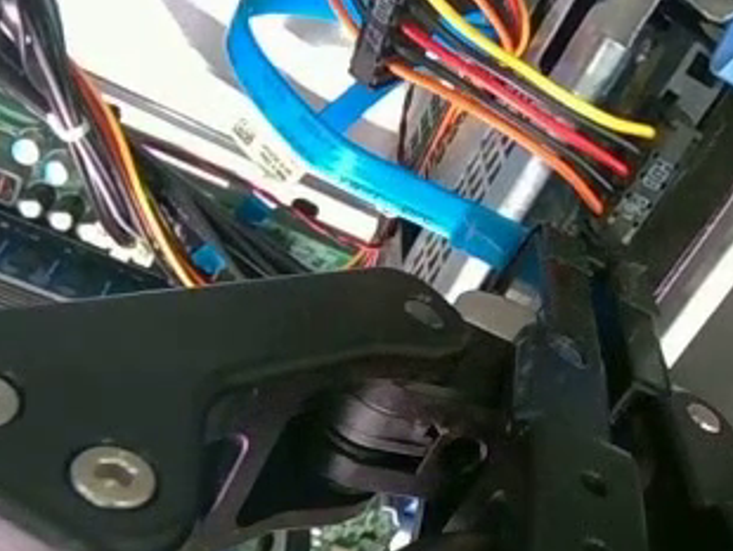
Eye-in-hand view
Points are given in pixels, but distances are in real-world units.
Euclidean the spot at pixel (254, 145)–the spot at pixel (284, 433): 16.0cm
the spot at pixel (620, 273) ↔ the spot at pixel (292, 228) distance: 15.5cm
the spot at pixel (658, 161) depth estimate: 14.7cm
